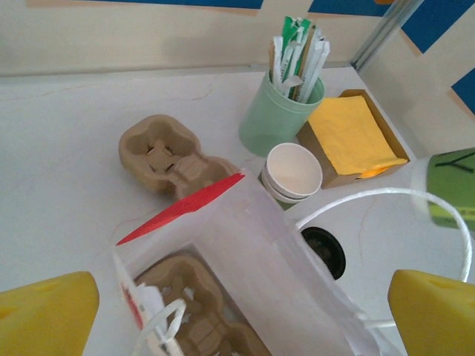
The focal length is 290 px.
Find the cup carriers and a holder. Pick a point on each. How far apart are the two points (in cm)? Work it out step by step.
Cup carriers: pixel (159, 152), depth ~ 47.4 cm
Holder: pixel (278, 122), depth ~ 49.4 cm
Difference in the image plane ~ 20.2 cm
Depth difference = 49.4 - 47.4 = 2.0 cm
Straight-line distance = sqrt(difference in the image plane**2 + depth difference**2) = sqrt(20.2**2 + 2.0**2) = 20.3 cm
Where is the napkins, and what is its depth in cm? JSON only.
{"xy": [349, 133], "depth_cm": 63.3}
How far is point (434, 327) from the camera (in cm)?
7.4
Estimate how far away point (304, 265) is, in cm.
22.8
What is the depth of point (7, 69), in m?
0.510
